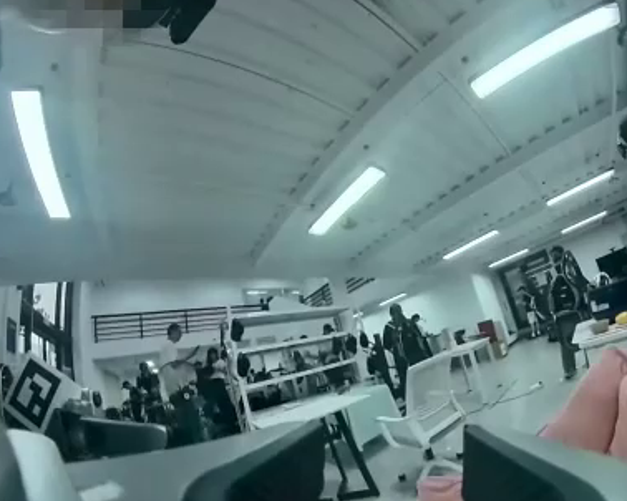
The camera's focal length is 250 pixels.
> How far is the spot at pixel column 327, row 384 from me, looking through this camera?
Maybe 12.0 ft.
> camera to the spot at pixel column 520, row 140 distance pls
7.6 ft from the camera.
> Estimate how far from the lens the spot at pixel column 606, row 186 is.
Looks like 8.5 ft.
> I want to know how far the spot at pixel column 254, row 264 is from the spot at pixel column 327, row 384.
7.2 ft
